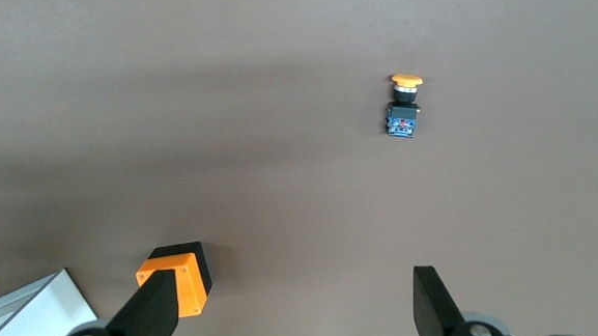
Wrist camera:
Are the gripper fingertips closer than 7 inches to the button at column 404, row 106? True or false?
false

